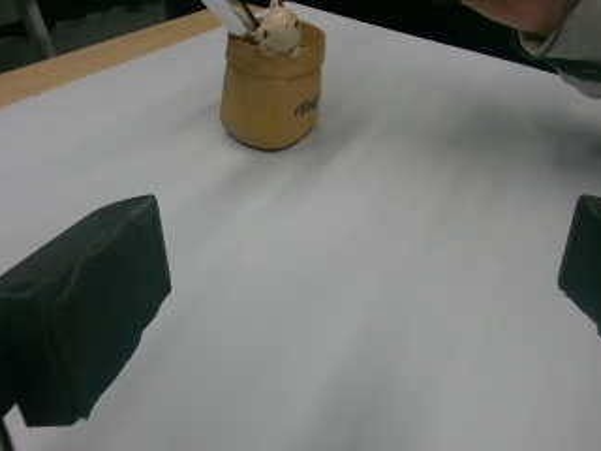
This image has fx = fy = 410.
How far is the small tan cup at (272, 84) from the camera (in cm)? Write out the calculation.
True size ≈ 7.2 cm
Edge pixels: (225, 80), (320, 89)
Size in the image = √((320 - 225)² + (89 - 80)²) = 95 px
Depth = focal length · true size / size in the image = 410 · 7.2 / 95 = 31.1 cm
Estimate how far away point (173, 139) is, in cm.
32.4
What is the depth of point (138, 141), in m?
0.317
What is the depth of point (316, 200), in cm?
28.9
